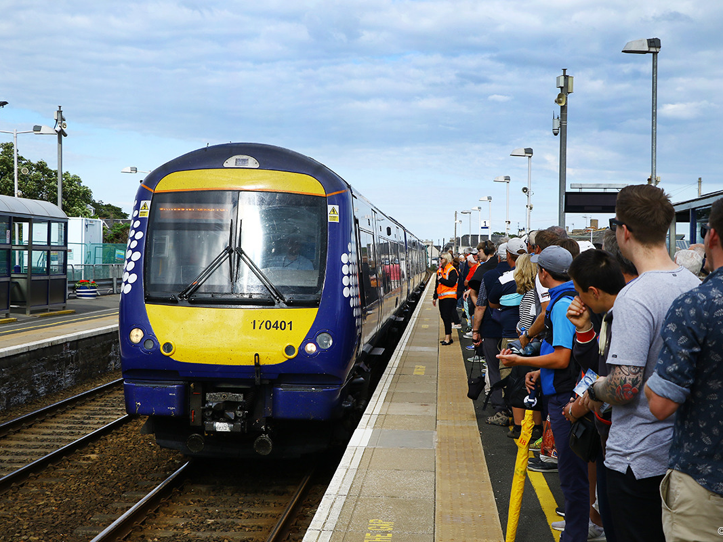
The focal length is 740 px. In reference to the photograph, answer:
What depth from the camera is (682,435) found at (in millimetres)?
2469

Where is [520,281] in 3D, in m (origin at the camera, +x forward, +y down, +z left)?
(6.31, 0.09, -1.36)

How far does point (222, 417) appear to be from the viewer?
646 centimetres

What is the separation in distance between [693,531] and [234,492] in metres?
5.32

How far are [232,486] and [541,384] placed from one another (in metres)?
3.93

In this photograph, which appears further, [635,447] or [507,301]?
[507,301]

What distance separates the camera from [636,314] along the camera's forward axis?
273 centimetres

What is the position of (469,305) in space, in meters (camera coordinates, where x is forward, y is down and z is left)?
(14.27, 0.68, -2.08)

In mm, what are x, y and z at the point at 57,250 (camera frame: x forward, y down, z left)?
(19469, -548, 8066)

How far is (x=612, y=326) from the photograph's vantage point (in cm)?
280

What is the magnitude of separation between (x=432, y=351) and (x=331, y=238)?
26.0 feet

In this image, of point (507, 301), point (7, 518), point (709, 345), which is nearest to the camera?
point (709, 345)

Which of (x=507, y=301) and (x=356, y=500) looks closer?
(x=356, y=500)

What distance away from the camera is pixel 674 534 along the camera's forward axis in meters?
2.44

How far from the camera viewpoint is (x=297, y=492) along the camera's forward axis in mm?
6812

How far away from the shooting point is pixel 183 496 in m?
6.82

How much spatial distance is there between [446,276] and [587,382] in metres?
12.1

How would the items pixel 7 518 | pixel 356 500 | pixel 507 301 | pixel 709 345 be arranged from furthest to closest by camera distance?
pixel 507 301 > pixel 7 518 > pixel 356 500 > pixel 709 345

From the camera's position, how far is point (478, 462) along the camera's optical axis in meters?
6.18

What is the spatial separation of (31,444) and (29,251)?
410 inches

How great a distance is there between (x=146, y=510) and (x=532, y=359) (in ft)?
12.3

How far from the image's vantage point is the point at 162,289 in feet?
22.2

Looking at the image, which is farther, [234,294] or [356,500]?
[234,294]
